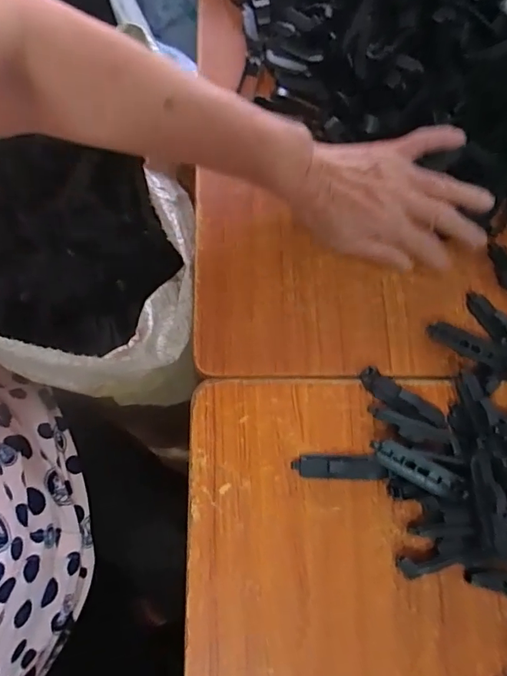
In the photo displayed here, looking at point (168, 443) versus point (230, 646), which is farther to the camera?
point (168, 443)

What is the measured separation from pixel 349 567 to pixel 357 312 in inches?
7.71

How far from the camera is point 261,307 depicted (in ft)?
1.287

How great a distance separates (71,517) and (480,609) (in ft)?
1.062

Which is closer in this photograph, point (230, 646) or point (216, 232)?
point (230, 646)

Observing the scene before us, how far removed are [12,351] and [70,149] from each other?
0.269 metres

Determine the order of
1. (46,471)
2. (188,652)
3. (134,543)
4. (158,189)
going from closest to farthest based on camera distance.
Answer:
1. (188,652)
2. (46,471)
3. (158,189)
4. (134,543)

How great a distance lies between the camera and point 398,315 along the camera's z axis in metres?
0.394

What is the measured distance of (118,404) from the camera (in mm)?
520

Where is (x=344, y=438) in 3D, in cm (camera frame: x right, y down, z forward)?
(7.1, 7.8, 36.2)

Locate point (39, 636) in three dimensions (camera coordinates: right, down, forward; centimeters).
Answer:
(-16.7, 23.3, 35.8)

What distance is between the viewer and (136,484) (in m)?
0.505

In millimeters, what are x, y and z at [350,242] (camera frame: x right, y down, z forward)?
(80, -79, 392)

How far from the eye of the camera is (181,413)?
0.530m

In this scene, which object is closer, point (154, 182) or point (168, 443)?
point (154, 182)

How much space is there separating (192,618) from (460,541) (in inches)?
7.68

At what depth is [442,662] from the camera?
31.9 centimetres

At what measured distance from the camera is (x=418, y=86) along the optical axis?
408 mm

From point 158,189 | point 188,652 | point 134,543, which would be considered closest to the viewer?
point 188,652

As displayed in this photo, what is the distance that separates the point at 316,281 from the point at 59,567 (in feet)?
1.034

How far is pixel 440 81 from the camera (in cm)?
40.3

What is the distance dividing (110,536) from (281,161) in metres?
0.400

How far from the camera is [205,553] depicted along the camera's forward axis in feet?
1.087
